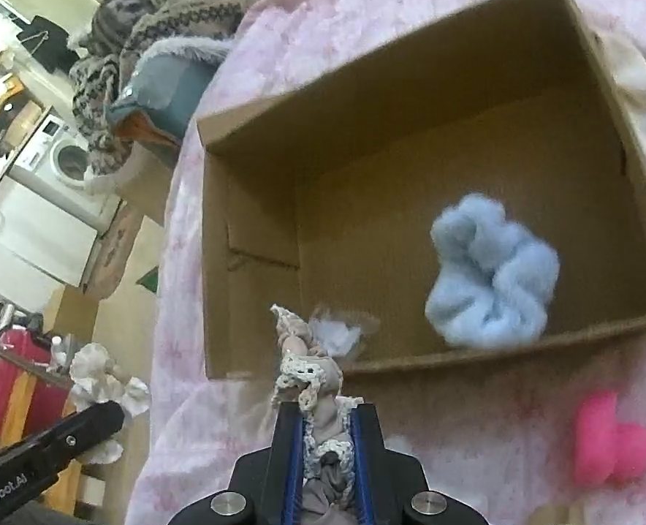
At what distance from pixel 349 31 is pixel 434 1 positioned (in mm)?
150

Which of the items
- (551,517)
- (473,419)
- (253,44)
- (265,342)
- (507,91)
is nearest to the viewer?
(551,517)

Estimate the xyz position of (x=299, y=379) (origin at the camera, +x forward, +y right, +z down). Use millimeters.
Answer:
(125, -7, 33)

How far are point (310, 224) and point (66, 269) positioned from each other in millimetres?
2593

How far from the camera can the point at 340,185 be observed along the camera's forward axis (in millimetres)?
385

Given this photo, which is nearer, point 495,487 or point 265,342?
point 495,487

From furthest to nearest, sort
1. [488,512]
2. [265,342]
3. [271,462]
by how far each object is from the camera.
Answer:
[265,342], [488,512], [271,462]

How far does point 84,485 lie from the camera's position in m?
1.261

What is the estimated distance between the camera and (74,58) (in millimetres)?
2750

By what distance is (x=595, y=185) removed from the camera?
0.818 feet

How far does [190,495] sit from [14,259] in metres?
2.483

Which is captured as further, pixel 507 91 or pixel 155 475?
pixel 155 475

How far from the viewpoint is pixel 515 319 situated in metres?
0.207

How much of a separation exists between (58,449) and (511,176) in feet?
1.027

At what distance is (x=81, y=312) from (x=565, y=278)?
234.4 cm

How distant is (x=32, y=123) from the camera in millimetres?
2573

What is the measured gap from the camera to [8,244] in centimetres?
216.6

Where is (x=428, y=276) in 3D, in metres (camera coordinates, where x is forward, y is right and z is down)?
(0.314, 0.075, 0.009)

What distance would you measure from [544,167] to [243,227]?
9.05 inches

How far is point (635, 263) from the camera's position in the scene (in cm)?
22.2

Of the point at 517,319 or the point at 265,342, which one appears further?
the point at 265,342

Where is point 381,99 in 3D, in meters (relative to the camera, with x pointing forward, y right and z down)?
(0.299, 0.040, -0.114)

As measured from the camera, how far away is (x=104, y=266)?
8.025 feet
